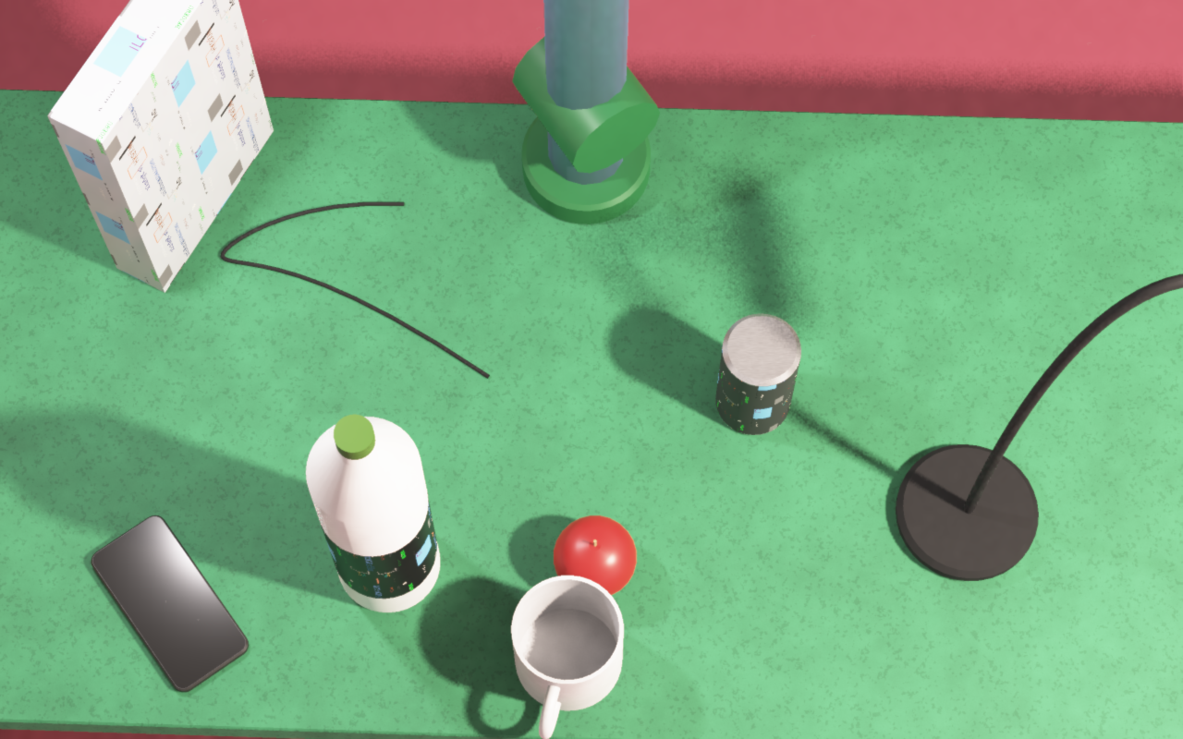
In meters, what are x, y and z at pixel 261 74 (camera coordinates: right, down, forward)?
(-0.426, -0.380, 2.929)

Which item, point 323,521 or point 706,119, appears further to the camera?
point 706,119

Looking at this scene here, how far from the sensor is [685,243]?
206.9cm

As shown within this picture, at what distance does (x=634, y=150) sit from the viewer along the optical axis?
2.066 metres

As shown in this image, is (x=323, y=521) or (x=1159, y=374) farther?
(x=1159, y=374)

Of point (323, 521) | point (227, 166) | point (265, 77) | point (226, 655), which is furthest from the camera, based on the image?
point (265, 77)

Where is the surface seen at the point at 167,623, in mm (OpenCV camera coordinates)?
(-358, 215, 1923)

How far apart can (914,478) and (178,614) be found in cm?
64.0

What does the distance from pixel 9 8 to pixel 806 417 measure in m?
1.446

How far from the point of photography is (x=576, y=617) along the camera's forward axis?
1929mm

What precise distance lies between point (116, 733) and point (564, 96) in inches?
42.24

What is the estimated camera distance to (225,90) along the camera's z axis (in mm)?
1965

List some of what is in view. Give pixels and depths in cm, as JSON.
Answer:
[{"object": "bottle", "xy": [374, 512], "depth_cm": 171.4}, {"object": "phone", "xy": [169, 603], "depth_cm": 193.0}]

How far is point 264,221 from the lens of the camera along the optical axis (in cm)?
207.8

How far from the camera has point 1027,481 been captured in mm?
1964

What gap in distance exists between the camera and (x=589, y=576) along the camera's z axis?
1.889m

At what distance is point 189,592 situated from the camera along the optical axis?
1933 millimetres

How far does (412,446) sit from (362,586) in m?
0.187
